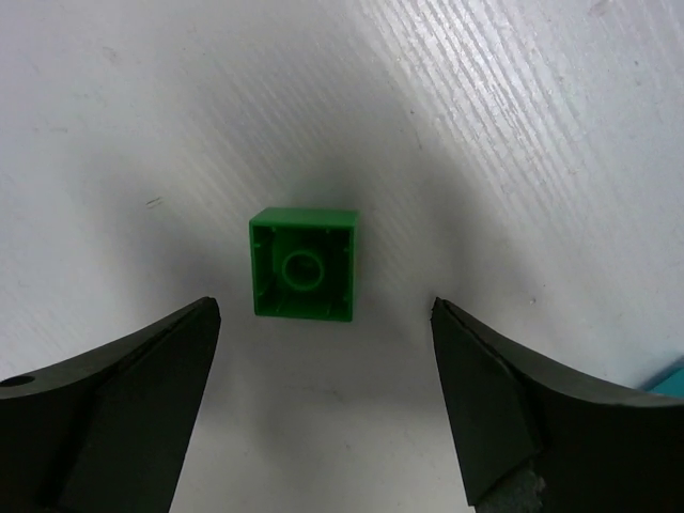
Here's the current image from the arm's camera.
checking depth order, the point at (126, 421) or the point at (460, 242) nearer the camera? The point at (126, 421), by the look of it.
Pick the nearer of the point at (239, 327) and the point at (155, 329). The nearer one is the point at (155, 329).
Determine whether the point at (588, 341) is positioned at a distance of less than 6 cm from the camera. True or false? False.
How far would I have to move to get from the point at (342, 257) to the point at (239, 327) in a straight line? That's roughly 5.8 cm.
